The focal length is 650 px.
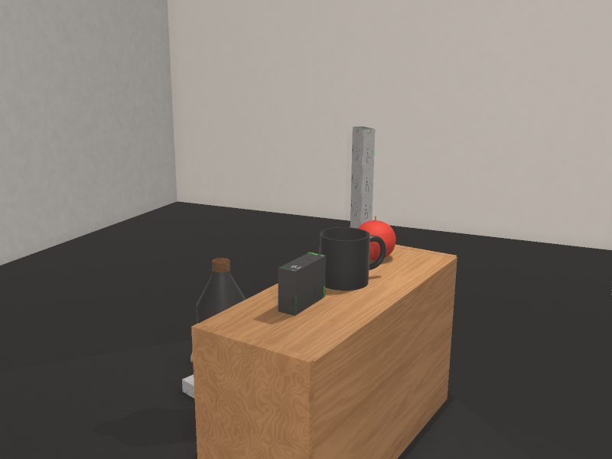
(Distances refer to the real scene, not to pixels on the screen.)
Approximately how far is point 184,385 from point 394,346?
48.3 centimetres

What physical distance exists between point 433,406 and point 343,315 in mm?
388

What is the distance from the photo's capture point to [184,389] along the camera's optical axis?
1273 millimetres

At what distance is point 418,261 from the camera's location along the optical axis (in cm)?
115.7

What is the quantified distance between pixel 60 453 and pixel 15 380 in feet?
1.00

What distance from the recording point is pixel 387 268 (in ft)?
3.66

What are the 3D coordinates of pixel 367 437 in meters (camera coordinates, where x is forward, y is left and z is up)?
(0.957, -0.091, -0.308)

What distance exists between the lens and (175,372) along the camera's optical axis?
1.36 m

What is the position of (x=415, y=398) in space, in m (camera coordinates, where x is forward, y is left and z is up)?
(1.105, -0.186, -0.288)

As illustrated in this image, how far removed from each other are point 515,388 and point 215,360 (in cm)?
198.2

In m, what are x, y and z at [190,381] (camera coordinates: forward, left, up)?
(1.265, 0.225, -0.296)

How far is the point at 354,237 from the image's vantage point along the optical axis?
106.6cm

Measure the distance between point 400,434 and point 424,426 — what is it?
113 mm

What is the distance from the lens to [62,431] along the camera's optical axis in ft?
3.76

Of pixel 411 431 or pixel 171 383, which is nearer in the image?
pixel 411 431

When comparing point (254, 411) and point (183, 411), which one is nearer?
point (254, 411)

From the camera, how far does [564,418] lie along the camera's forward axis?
92.18 inches

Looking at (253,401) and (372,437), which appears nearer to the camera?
(253,401)

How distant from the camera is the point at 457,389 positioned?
2.54 metres

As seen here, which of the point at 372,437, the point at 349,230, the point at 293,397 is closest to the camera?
the point at 293,397

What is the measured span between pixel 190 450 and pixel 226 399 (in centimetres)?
27.6

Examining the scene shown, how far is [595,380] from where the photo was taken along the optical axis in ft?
8.57

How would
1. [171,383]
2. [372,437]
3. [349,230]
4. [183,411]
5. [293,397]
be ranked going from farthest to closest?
[171,383] → [183,411] → [349,230] → [372,437] → [293,397]
